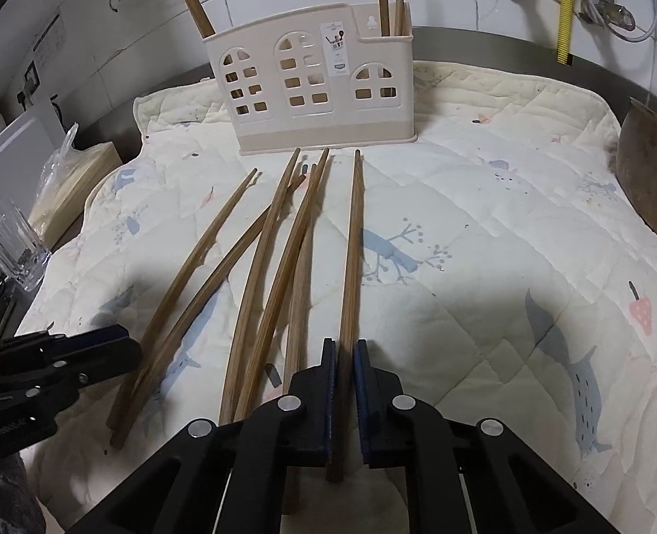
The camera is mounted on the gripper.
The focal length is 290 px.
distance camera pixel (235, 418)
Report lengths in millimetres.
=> 107
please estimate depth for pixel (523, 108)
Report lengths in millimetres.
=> 255
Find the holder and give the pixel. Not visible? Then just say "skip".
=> (314, 85)
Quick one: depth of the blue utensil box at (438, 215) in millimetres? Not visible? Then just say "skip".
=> skip
